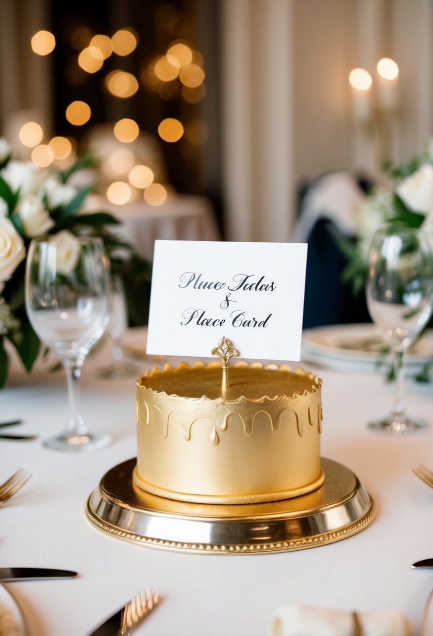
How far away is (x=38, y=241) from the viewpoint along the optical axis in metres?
0.92

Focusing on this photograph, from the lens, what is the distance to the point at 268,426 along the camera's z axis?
24.5 inches

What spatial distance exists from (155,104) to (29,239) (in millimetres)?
6090

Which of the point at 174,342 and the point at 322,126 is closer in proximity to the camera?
the point at 174,342

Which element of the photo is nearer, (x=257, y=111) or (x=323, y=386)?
(x=323, y=386)

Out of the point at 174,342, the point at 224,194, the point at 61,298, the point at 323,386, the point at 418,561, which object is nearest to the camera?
the point at 418,561

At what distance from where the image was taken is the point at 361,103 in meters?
5.98

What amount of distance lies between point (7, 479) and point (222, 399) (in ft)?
1.05

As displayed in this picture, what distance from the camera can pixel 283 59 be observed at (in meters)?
5.98

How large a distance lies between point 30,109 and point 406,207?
6.70m

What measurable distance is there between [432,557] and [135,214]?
152 inches

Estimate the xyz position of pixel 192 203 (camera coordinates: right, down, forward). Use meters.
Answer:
(-0.18, -0.88, 5.42)

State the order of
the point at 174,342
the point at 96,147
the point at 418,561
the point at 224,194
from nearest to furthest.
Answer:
the point at 418,561 → the point at 174,342 → the point at 96,147 → the point at 224,194

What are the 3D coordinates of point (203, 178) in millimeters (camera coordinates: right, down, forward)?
(-122, -1359, 6895)

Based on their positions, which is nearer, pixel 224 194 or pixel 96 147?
pixel 96 147

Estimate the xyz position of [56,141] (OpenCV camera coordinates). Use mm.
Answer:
(-1577, -1734, 6969)

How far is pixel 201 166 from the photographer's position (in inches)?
271

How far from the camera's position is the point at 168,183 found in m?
7.01

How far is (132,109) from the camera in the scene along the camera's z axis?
7.00m

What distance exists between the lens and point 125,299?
4.65ft

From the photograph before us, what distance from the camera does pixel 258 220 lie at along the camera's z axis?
6.63 metres

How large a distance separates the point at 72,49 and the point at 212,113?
1688 mm

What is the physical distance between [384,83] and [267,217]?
1.56 metres
